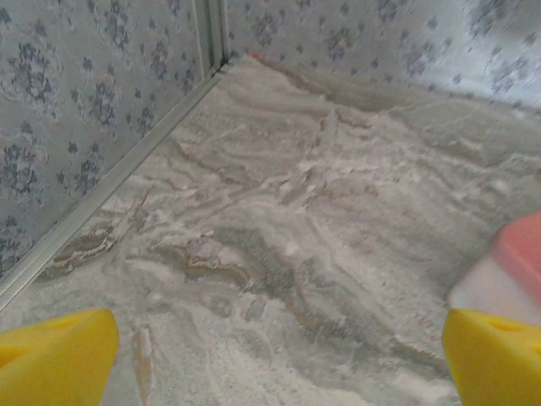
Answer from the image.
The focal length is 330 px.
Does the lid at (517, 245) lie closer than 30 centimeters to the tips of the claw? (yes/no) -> yes
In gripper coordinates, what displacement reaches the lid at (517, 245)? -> 13.9 centimeters to the right, 3.3 centimeters down, 9.5 centimeters forward
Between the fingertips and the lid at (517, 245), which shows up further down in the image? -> the fingertips
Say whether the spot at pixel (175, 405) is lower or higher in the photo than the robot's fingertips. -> lower
